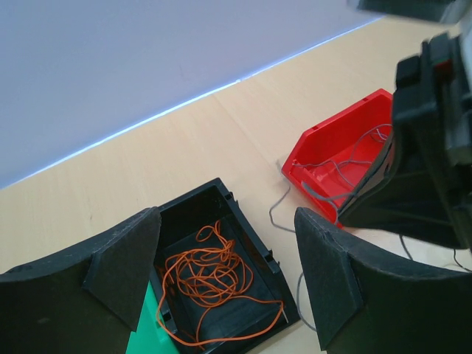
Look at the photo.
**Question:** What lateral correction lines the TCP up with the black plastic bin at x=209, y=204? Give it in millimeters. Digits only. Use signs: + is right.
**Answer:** -31

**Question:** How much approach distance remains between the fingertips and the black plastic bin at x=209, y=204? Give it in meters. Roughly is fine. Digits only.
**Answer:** 0.13

